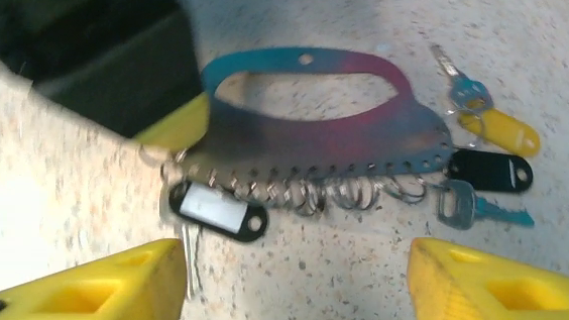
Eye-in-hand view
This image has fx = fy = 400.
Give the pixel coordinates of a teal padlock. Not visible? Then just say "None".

None

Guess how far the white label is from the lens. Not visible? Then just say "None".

19 cm

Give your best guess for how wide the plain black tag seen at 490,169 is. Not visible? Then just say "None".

2 cm

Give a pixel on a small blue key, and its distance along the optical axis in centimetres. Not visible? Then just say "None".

471,209, 21 cm

